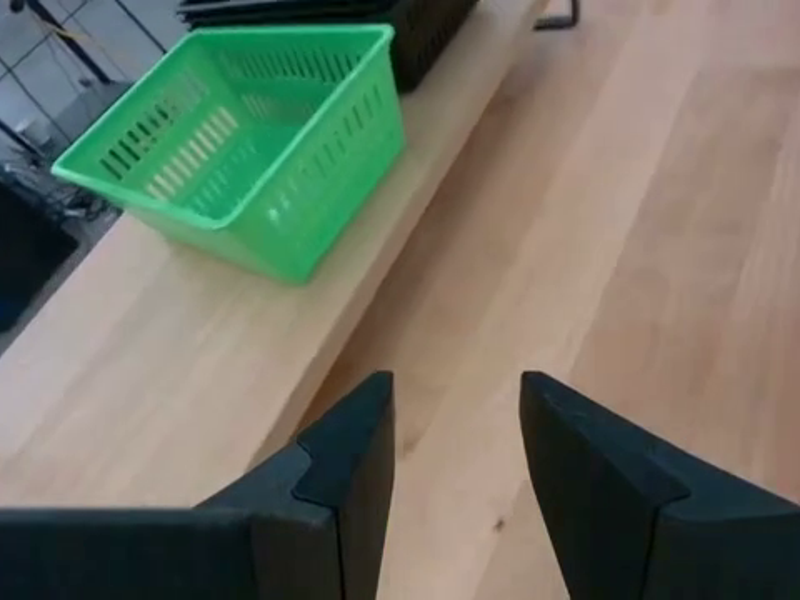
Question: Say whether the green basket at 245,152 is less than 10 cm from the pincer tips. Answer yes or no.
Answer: No

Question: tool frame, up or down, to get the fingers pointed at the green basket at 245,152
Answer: Up

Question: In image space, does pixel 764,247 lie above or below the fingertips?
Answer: Above

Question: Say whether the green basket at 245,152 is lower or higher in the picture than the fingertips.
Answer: Higher

